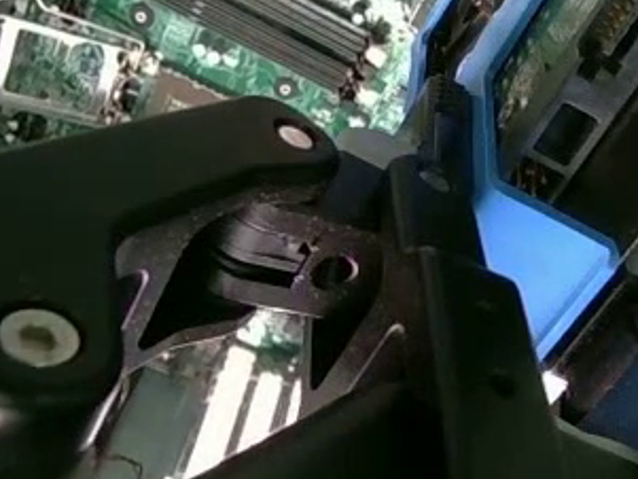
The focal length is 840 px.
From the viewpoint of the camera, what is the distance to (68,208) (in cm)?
8.6

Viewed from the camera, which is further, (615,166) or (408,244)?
(615,166)

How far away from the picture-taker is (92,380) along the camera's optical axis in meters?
0.071

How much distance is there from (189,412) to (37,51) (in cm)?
19.8

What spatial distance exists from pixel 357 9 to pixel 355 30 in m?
0.010

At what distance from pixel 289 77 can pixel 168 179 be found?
33.0cm

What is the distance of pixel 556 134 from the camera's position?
133 millimetres

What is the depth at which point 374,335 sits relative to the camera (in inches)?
4.09

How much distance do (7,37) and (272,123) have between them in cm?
32.8

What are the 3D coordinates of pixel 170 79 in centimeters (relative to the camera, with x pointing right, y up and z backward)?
(-7.1, 7.8, -42.5)

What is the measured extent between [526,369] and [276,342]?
1.415 ft

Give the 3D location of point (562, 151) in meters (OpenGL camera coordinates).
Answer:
(0.040, 0.014, -0.134)

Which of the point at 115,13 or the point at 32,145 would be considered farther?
the point at 115,13

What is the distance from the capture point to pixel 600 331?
12.9 centimetres

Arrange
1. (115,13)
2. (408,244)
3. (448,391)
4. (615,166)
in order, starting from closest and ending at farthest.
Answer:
(448,391) < (408,244) < (615,166) < (115,13)

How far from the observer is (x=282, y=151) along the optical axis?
0.109 meters

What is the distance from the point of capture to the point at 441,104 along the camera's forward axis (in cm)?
15.1

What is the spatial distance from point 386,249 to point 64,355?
0.049 metres

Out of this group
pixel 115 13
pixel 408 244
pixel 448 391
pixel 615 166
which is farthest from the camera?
pixel 115 13

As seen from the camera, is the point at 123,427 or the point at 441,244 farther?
the point at 123,427

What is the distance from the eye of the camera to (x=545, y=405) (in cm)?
8.1

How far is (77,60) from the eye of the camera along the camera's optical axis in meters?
0.430

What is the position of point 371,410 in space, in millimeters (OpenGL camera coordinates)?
(5, -17, -83)
